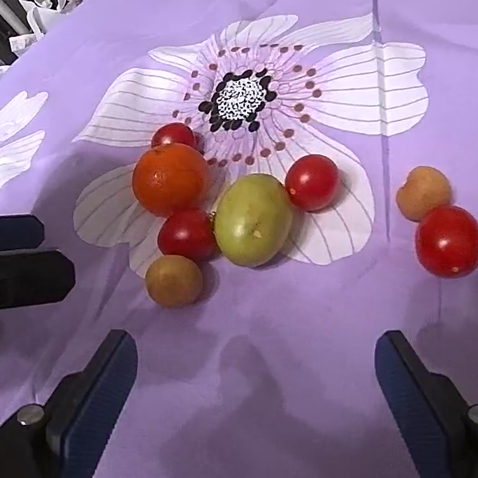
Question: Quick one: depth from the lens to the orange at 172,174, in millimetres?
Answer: 192 millimetres

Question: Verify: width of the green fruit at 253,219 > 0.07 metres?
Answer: No

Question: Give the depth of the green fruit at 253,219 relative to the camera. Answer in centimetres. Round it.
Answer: 17 centimetres

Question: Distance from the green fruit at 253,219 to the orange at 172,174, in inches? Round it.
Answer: 2 inches

